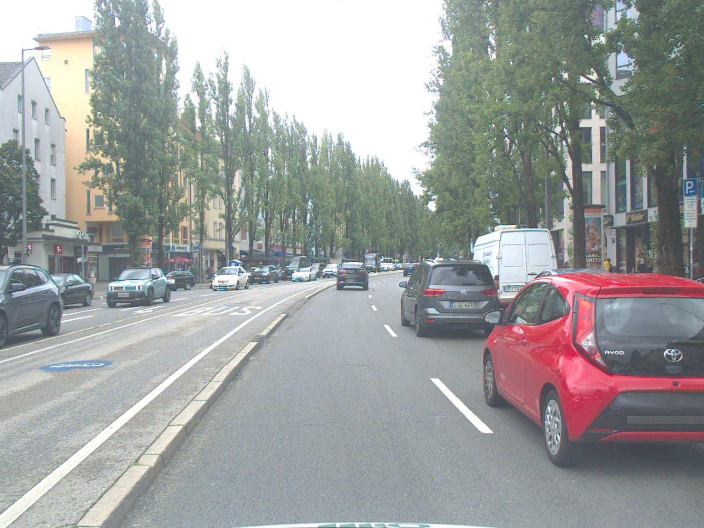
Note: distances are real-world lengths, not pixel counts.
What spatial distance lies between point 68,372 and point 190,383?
6.49ft

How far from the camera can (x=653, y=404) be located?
5040 mm

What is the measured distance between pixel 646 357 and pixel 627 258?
40610 mm

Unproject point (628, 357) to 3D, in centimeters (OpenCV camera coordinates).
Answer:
(196, 63, 508)

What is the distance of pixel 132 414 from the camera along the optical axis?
6571mm

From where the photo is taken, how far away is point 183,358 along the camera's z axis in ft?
34.4

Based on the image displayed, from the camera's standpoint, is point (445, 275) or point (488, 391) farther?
point (445, 275)

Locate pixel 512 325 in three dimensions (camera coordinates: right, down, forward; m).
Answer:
(1.62, 0.60, 7.25)

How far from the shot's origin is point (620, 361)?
4.77 m

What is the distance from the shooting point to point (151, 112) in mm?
58323

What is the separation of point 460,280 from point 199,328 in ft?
18.9

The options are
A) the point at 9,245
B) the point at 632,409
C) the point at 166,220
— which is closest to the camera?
the point at 632,409

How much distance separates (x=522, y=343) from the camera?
22.0 ft

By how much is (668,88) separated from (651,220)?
7.49 meters

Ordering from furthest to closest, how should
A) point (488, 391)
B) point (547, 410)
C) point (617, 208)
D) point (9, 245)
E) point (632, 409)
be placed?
point (9, 245), point (617, 208), point (488, 391), point (547, 410), point (632, 409)

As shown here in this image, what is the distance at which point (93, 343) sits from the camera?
1303cm

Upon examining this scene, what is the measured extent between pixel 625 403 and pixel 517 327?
2153 mm

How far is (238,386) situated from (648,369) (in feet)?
16.7

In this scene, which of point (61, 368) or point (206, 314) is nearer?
point (61, 368)

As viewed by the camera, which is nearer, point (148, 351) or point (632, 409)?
point (632, 409)

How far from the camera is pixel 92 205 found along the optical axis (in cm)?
7367

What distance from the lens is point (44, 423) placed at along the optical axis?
20.4 feet

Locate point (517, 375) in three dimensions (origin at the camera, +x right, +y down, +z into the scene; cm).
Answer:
(159, 102, 687)
